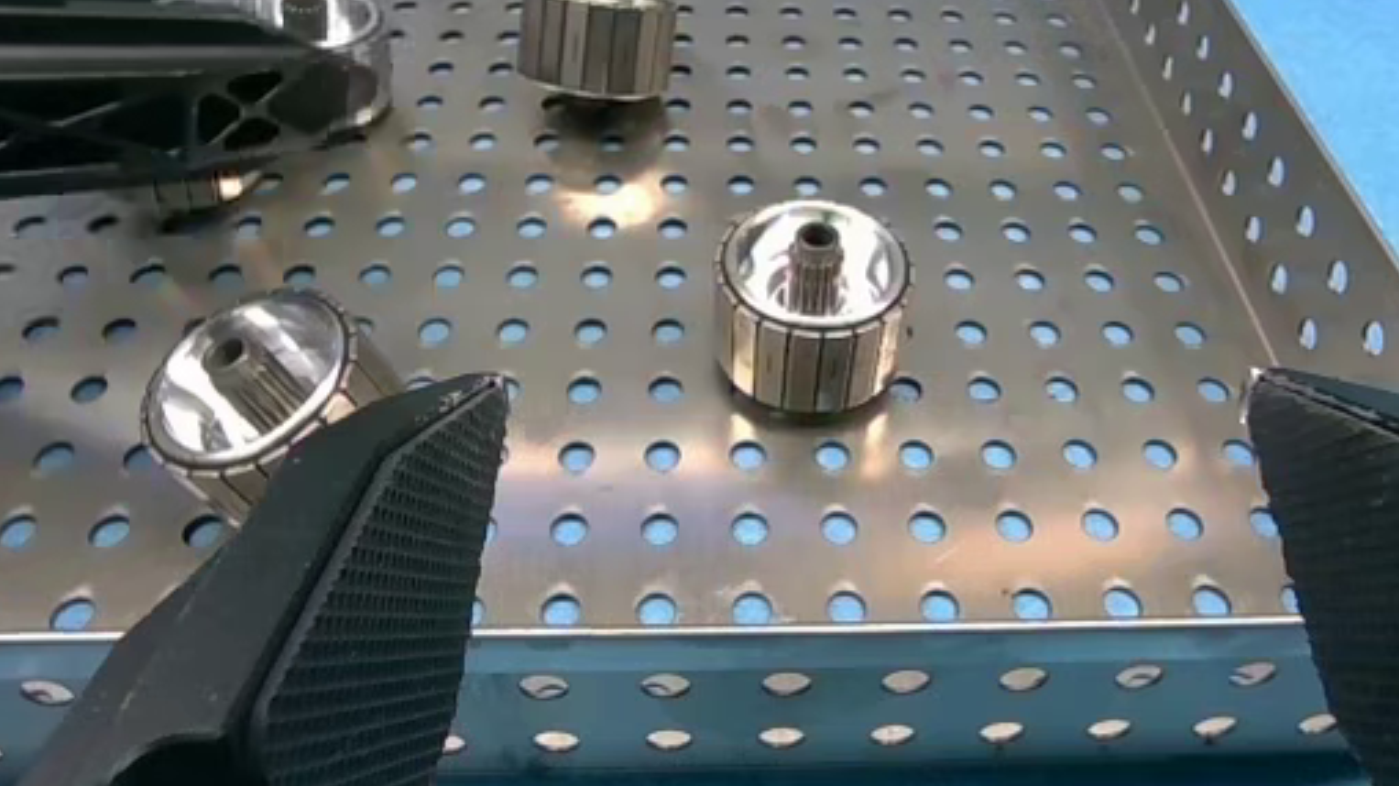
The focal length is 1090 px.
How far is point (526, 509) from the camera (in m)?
0.191
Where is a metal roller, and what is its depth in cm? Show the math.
Location: (812, 276)
Edges: (813, 201), (813, 413)
Size in the image = 413 - 201 = 212 px
Actual size ≈ 4.0 cm
Distance = focal length * actual size / size in the image = 1090 * 4.0 / 212 = 20.6 cm
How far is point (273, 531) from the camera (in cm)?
7.1
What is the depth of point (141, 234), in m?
0.235
